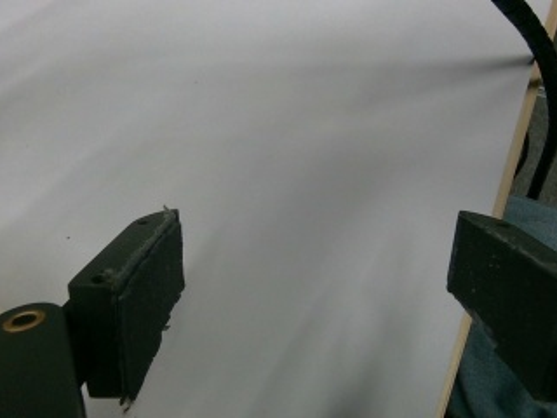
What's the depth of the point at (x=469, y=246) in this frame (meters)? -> Approx. 0.092 m.
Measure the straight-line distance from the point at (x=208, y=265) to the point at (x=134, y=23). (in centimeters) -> Approx. 24.3 cm.
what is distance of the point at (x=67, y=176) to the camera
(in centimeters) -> Approx. 21.4 cm.
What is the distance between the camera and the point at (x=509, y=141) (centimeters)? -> Approx. 19.8 cm.
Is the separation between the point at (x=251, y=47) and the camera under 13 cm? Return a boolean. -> False
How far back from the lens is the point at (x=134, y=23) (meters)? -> Approx. 0.312 m.
